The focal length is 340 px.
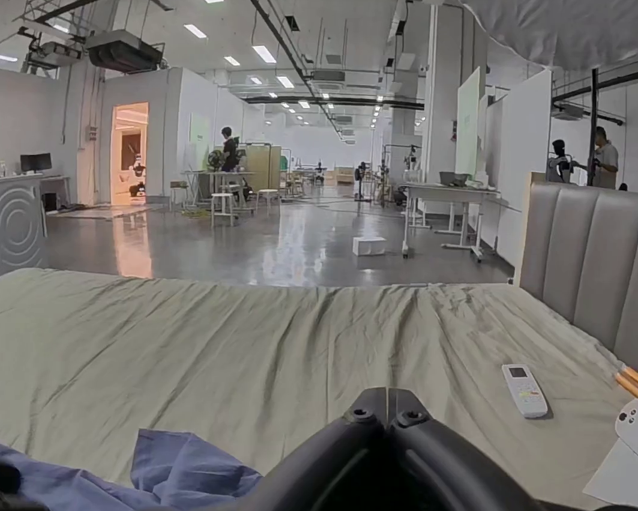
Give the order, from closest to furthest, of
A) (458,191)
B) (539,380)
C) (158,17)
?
(539,380) → (458,191) → (158,17)

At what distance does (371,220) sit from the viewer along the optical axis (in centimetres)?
535.1

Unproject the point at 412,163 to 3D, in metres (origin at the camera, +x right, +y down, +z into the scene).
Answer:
(1.892, -1.933, 6.710)

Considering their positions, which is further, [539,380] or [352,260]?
[352,260]

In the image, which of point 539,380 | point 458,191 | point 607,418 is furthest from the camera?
point 458,191

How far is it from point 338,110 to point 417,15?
267.8cm

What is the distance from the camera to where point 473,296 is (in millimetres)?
915

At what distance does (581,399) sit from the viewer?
1.375ft

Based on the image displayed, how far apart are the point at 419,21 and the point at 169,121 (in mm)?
5551

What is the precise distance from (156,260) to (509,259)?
135.23 inches

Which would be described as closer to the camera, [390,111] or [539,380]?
[539,380]

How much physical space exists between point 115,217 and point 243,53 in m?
4.614

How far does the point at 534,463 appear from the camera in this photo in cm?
32.6

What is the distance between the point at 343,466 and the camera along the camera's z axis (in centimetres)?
7.2

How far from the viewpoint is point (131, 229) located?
15.256ft

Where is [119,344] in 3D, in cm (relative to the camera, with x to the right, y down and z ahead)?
(-43.5, 18.7, 65.1)

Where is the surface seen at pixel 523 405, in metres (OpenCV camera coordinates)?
(0.304, 0.238, 0.426)

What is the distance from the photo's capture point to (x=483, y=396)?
1.587 ft

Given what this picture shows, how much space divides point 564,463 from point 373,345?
1.400ft

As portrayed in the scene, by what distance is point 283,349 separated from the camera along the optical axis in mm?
668

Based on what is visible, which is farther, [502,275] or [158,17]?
[158,17]

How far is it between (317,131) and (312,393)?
7239 millimetres

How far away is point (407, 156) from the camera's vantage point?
6.799 metres
